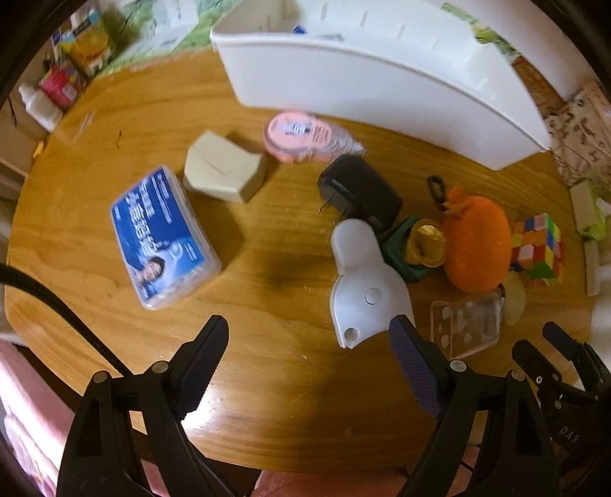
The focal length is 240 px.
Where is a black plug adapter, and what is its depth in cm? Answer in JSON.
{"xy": [359, 191], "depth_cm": 14.6}
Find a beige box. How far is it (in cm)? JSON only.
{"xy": [223, 172], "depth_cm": 14.2}
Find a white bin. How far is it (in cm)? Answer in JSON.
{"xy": [382, 80], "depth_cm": 12.1}
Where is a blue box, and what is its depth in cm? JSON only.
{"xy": [162, 237], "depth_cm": 12.3}
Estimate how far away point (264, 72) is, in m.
0.128
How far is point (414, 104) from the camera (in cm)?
13.6
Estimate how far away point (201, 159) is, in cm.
14.2
